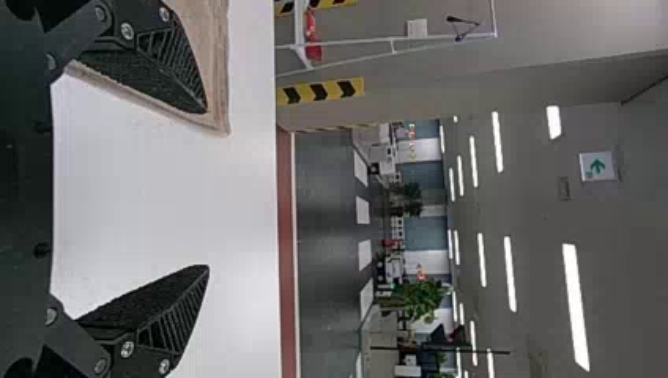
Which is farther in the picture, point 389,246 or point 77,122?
point 389,246

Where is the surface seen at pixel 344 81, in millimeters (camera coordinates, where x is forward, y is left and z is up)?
(2225, -33, 693)

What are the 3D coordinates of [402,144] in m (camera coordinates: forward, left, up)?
(10.165, -1.880, 1.289)

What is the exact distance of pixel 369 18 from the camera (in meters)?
2.253

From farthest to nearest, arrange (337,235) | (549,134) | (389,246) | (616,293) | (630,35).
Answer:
(389,246)
(337,235)
(549,134)
(616,293)
(630,35)

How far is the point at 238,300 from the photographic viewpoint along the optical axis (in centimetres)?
48.8

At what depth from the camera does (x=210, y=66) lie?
1.414ft

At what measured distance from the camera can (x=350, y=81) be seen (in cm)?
221.7

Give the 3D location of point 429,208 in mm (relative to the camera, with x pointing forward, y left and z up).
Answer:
(9800, -2581, -607)

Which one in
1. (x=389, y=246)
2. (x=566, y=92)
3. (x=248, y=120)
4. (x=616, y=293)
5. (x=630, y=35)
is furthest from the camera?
(x=389, y=246)

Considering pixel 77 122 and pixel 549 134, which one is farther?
pixel 549 134

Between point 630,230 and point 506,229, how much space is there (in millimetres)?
3467

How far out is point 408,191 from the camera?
994.3cm

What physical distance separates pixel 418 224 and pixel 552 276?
224.02 inches

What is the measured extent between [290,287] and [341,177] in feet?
8.789

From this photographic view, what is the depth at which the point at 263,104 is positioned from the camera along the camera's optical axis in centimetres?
61.9

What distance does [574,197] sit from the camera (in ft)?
11.272

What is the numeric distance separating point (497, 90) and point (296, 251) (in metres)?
2.129

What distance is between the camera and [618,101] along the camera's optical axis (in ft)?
8.348

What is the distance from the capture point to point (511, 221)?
18.550 feet

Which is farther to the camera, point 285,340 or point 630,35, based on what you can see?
point 285,340

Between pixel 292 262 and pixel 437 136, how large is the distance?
7.786 metres

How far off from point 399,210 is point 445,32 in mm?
8064
